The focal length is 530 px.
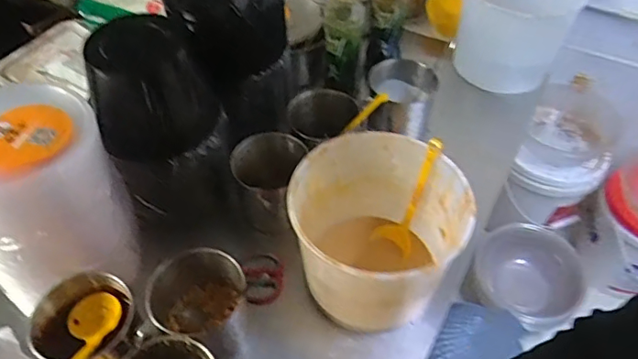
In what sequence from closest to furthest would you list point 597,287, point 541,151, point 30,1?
point 541,151 < point 597,287 < point 30,1

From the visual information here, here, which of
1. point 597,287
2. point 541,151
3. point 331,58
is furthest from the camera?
point 597,287

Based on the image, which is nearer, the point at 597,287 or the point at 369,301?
the point at 369,301

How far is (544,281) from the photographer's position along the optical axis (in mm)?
1525

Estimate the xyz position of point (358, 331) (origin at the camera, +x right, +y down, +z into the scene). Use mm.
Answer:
(51, 196, 676)

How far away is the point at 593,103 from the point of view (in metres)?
1.465

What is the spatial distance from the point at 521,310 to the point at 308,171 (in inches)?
44.76

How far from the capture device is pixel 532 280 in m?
1.532

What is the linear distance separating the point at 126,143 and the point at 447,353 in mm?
798

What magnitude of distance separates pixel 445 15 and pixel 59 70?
31.20 inches

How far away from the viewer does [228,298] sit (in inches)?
27.59

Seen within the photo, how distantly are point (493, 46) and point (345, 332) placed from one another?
21.81 inches

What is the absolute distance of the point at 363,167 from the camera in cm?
70.6

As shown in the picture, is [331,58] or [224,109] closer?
[224,109]

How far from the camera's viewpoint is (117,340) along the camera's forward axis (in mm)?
593

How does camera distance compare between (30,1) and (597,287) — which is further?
(30,1)

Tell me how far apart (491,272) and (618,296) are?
361 millimetres

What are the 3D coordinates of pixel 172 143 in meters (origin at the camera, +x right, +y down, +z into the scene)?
(-0.198, -0.049, 0.710)

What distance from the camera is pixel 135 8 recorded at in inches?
36.24

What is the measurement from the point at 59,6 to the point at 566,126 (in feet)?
6.033

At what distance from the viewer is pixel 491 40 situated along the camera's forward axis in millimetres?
901

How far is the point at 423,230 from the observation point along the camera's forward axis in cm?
72.5

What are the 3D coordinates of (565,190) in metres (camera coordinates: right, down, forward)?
(0.670, 0.031, 1.430)
